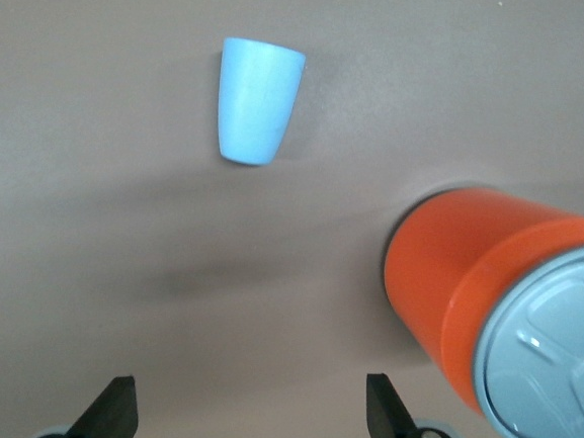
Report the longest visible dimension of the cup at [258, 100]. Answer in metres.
0.108 m
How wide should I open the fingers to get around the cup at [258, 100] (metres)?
0.069 m
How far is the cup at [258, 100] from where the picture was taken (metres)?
0.351 m
